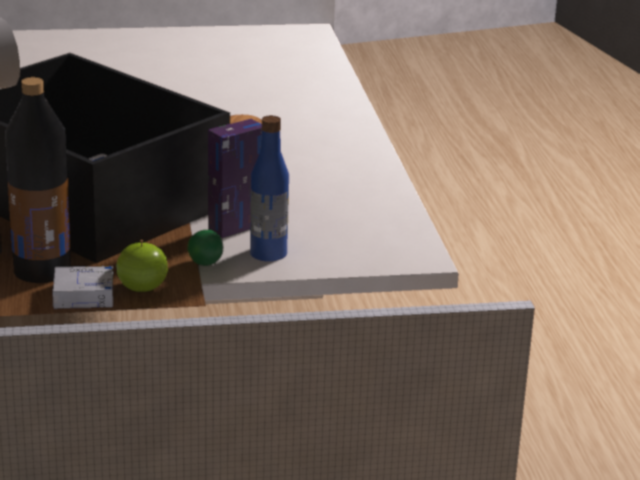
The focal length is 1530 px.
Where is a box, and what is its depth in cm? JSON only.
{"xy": [231, 175], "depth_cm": 245.5}
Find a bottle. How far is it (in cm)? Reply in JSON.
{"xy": [269, 196], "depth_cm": 237.7}
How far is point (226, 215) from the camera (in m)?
2.481
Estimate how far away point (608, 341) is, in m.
3.656
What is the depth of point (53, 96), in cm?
275.2
